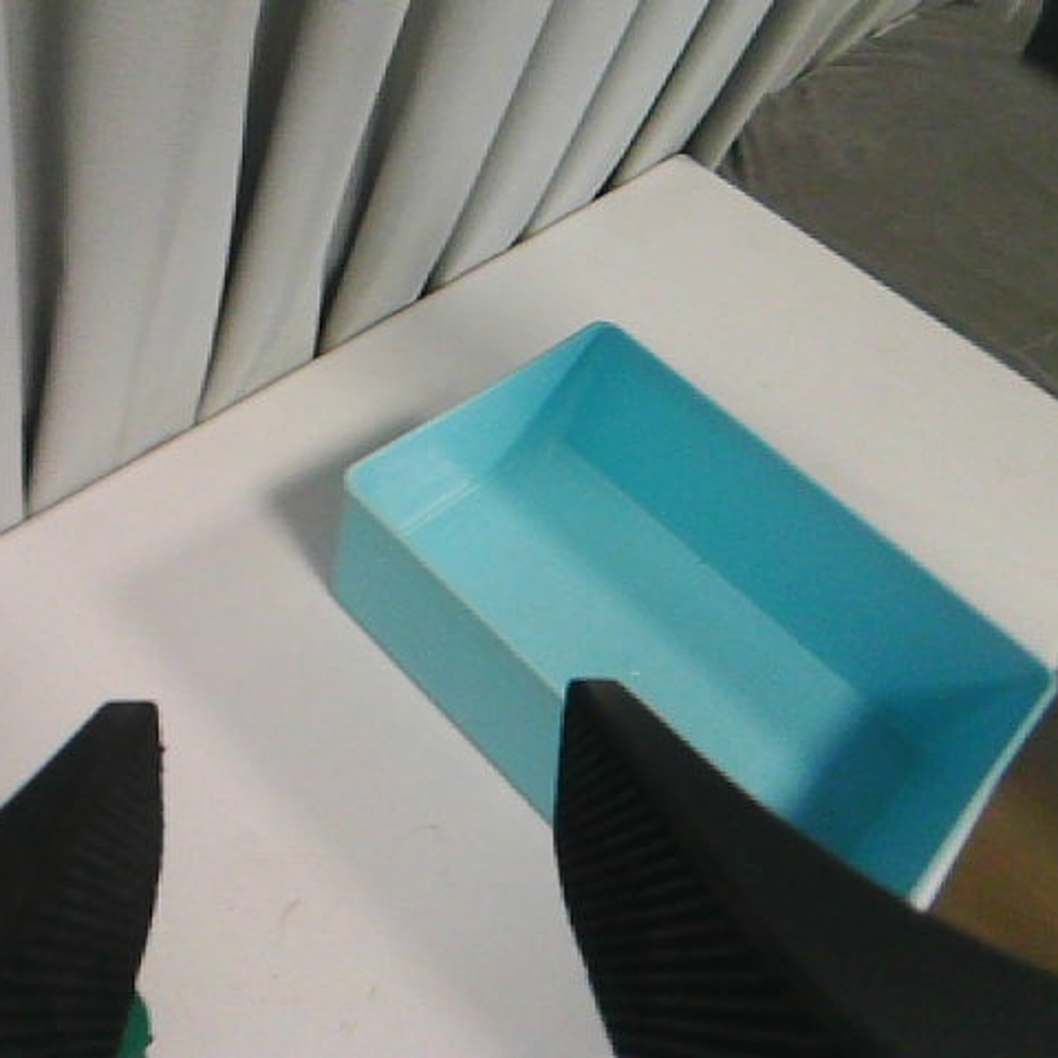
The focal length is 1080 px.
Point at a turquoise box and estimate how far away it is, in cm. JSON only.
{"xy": [585, 523], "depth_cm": 69.7}
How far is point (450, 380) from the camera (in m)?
0.758
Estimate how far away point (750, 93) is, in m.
1.002
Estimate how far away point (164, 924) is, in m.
0.496
